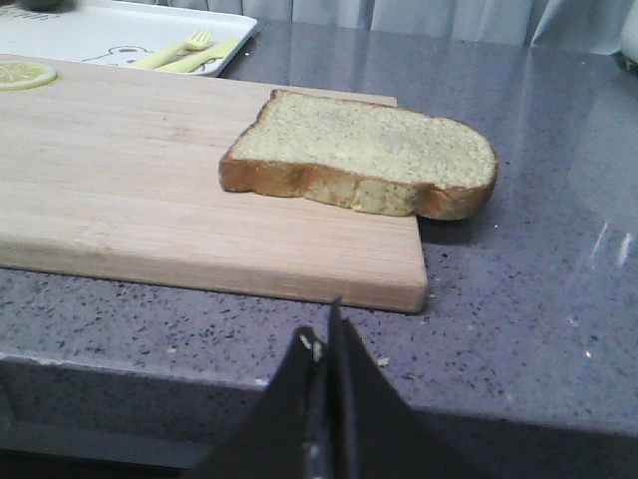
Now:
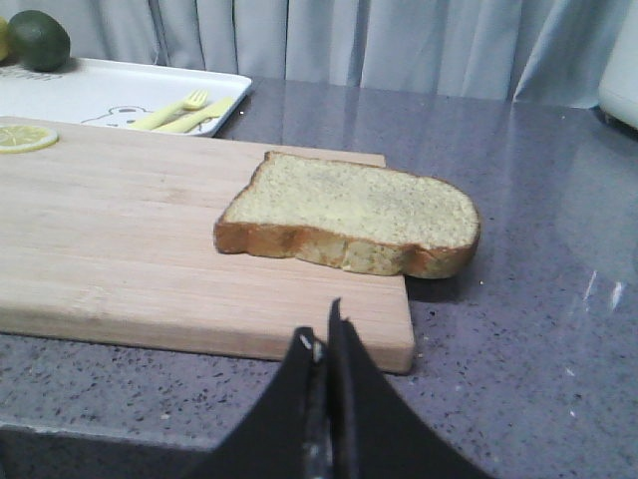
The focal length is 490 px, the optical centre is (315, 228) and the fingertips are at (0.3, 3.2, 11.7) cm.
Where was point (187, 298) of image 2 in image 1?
[193, 235]
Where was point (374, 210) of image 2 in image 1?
[386, 149]
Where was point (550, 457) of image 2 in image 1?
[565, 396]
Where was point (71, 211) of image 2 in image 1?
[71, 147]
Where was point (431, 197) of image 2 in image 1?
[446, 137]
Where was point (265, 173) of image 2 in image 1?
[272, 111]
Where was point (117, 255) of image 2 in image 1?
[119, 192]
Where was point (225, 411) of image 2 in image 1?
[233, 346]
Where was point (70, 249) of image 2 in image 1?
[70, 185]
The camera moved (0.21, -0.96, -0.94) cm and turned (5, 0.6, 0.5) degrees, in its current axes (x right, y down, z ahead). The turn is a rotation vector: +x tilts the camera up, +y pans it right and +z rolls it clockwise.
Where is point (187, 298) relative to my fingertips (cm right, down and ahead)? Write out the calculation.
In image 1: (193, 235)
Lens distortion: small
With the camera's turn undone = (193, 235) rotated by (-5, -0.6, -0.5) degrees = (187, 279)
Shift in y = 279 − 298 = -19 px
Pixels from centre = 279 − 228 = 51 px
Depth = (focal length × move down − pixels from centre × move ahead) ÷ shift = (490 × (-0.96) − 51 × (-0.94)) ÷ (-19) = (-470.4 − (-47.94)) ÷ (-19) = -422.46 ÷ (-19) = 22.2 cm
Right of the camera = (x − centre x) × depth ÷ focal length = (187 − 315) × 22.2 ÷ 490 = -5.8 cm
Down from the camera = (y − centre y) × depth ÷ focal length = (298 − 228) × 22.2 ÷ 490 = 3.2 cm
From the fingertips = (right, down, depth) − fingertips = (-5.8, 3.2, 22.2) − (0.3, 3.2, 11.7) = (-6.1, 0.0, 10.5) cm
Between the fingers? no
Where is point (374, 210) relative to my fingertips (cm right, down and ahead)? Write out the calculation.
In image 1: (386, 149)
Lens distortion: small
With the camera's turn undone = (386, 149) rotated by (-5, -0.6, -0.5) degrees = (380, 192)
Shift in y = 192 − 210 = -18 px
Pixels from centre = 192 − 228 = -36 px
Depth = (focal length × move down − pixels from centre × move ahead) ÷ shift = (490 × (-0.96) − (-36) × (-0.94)) ÷ (-18) = (-470.4 − 33.84) ÷ (-18) = -504.24 ÷ (-18) = 28.0 cm
Right of the camera = (x − centre x) × depth ÷ focal length = (374 − 315) × 28.0 ÷ 490 = 3.4 cm
Down from the camera = (y − centre y) × depth ÷ focal length = (210 − 228) × 28.0 ÷ 490 = -1.0 cm
From the fingertips = (right, down, depth) − fingertips = (3.4, -1.0, 28.0) − (0.3, 3.2, 11.7) = (3.1, -4.2, 16.3) cm
Between the fingers? no
